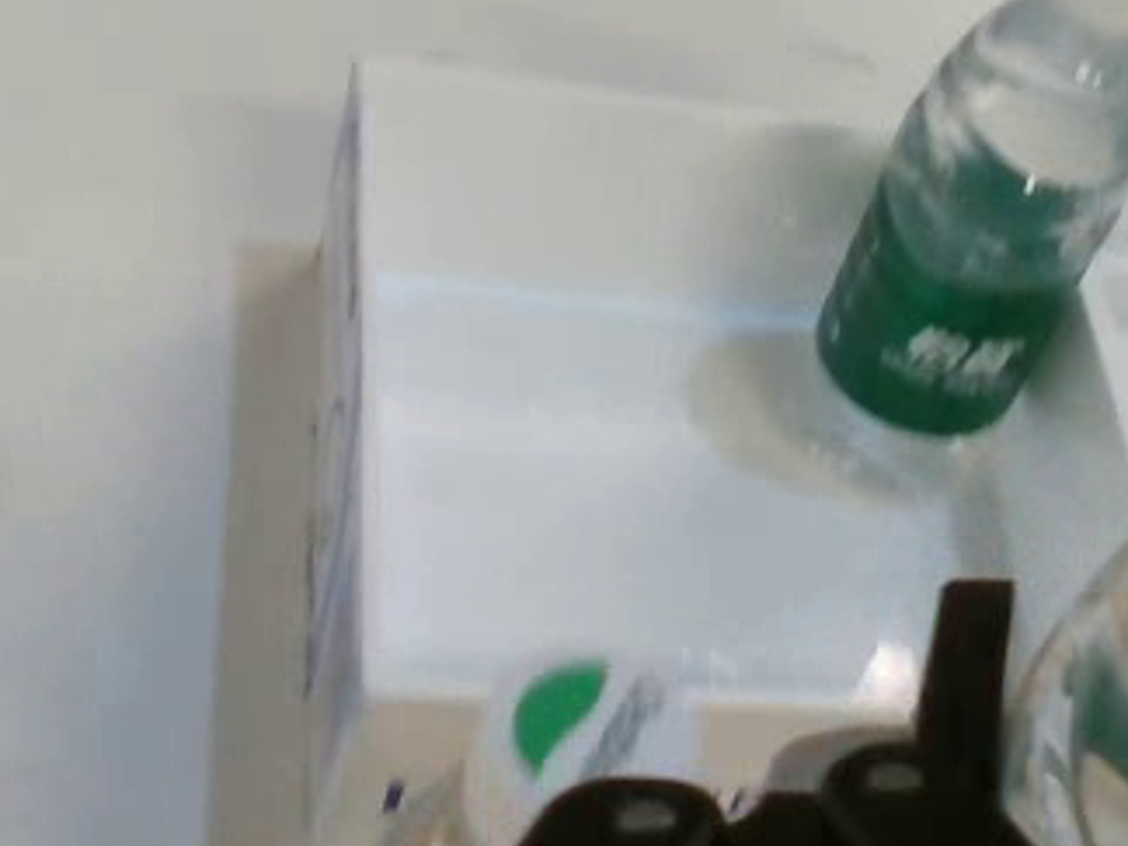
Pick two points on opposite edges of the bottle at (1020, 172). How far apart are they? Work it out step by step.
Actual span ≈ 5.9 cm
Edge pixels: (910, 110), (1112, 225)
Apparent span = sqrt((1112 - 910)^2 + (225 - 110)^2) = 232 px
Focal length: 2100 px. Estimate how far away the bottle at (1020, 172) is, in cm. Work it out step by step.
Depth = focal length * actual span / apparent span = 2100 * 5.9 / 232 = 53.4 cm
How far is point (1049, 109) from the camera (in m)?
0.503
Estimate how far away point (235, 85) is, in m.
0.636
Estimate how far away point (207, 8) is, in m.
0.655
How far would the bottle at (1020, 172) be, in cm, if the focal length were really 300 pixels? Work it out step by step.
Depth = focal length * actual span / apparent span = 300 * 5.9 / 232 = 7.6 cm
